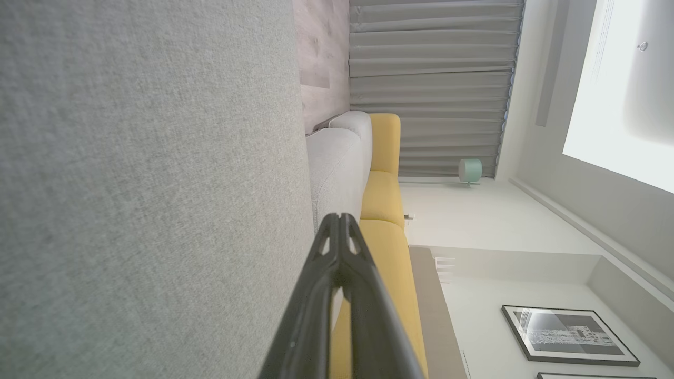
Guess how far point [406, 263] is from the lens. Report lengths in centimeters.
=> 137.1 cm
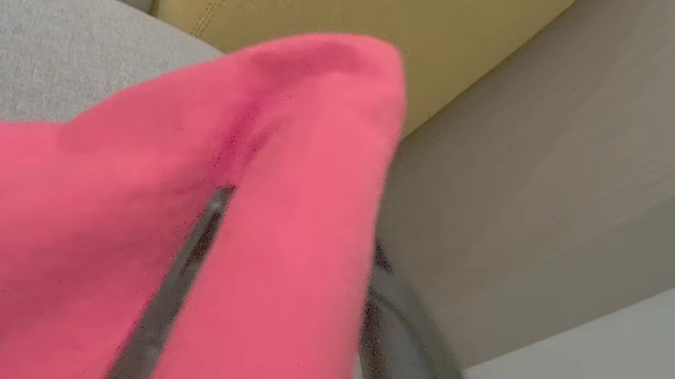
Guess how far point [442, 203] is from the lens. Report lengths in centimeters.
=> 56.3 cm
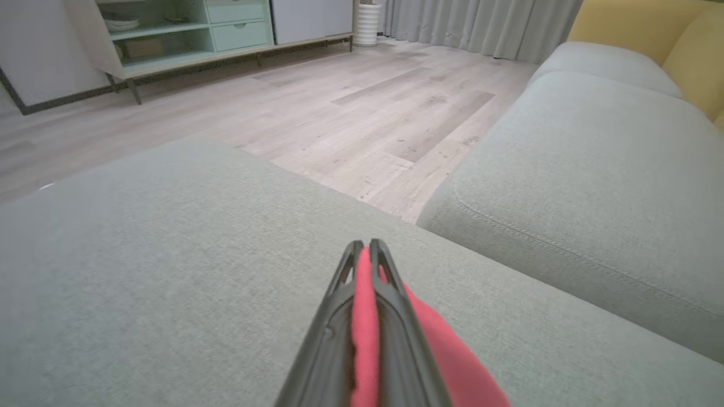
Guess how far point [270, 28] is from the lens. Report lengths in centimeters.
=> 186.0 cm
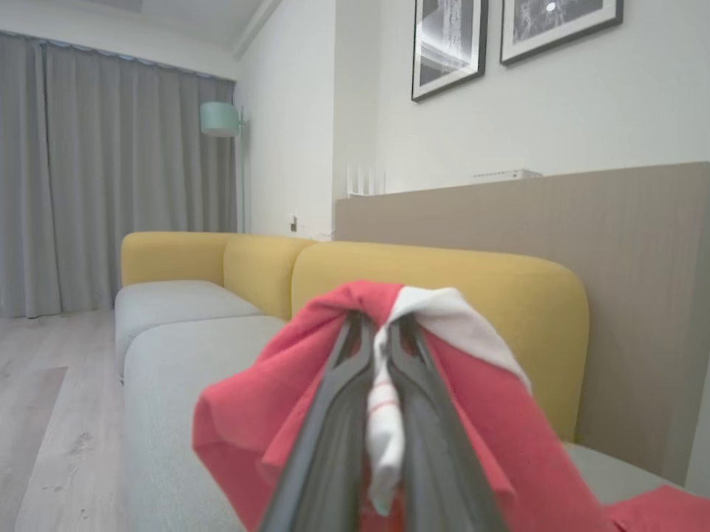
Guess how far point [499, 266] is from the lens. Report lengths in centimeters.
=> 75.8 cm
